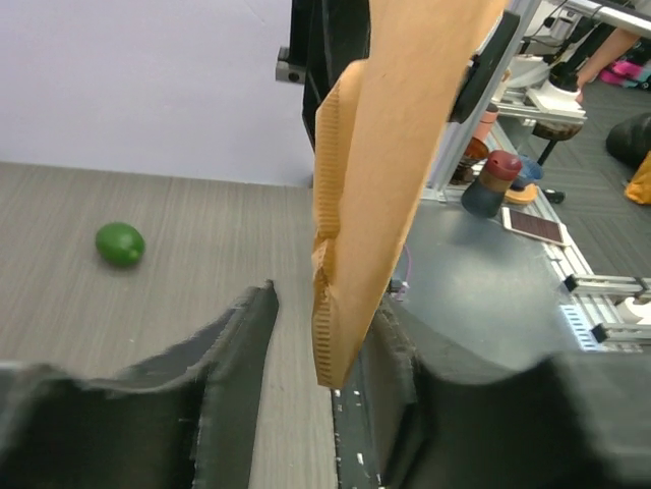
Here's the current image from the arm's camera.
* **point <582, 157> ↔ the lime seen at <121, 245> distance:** 327 centimeters.
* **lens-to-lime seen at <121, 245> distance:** 62 centimeters.
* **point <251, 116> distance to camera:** 77 centimeters.
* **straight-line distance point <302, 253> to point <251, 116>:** 28 centimeters.
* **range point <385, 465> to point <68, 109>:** 86 centimeters.
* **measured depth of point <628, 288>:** 80 centimeters.
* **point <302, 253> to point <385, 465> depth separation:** 65 centimeters.
